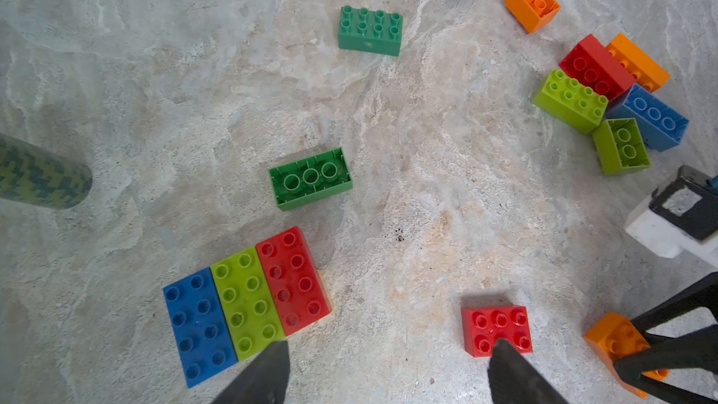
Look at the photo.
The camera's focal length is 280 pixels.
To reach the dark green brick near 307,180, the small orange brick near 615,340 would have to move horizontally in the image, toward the left.
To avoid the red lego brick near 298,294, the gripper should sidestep right.
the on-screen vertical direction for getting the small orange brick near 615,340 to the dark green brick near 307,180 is up
